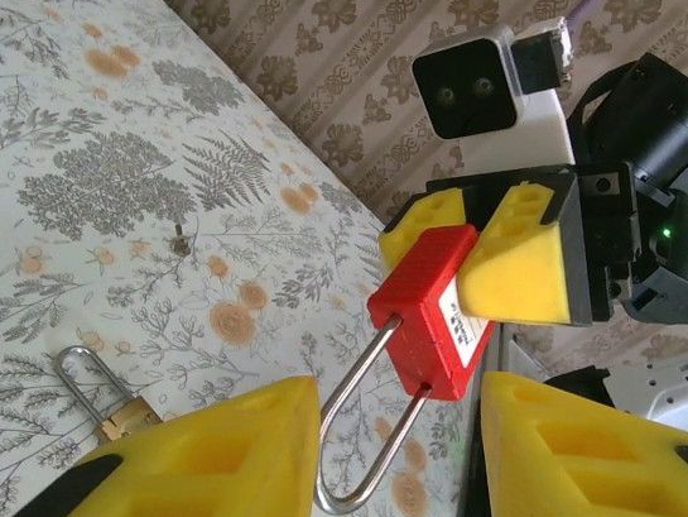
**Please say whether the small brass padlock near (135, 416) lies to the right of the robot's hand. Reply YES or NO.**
NO

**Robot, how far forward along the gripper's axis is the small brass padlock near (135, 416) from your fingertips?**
0.130 m

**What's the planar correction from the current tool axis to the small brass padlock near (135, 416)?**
0.146 m left, 0.151 m down

